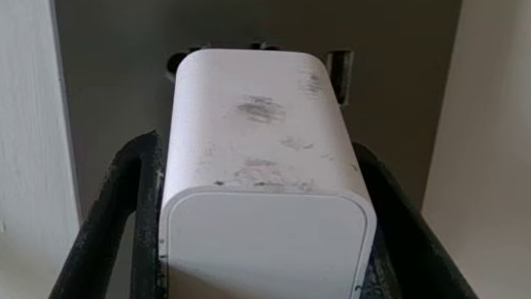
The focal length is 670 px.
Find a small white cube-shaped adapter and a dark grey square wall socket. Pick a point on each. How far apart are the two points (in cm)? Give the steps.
Small white cube-shaped adapter: at (267, 213), depth: about 9.2 cm
Dark grey square wall socket: at (354, 4), depth: about 14.0 cm
Gap across the image: about 4.9 cm
Depth gap = 14.0 - 9.2 = 4.8 cm
Distance = sqrt(gap across the image^2 + depth gap^2) = sqrt(4.9^2 + 4.8^2) = 6.9 cm
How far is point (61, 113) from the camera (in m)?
0.15
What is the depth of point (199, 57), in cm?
12.3
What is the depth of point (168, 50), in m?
0.14
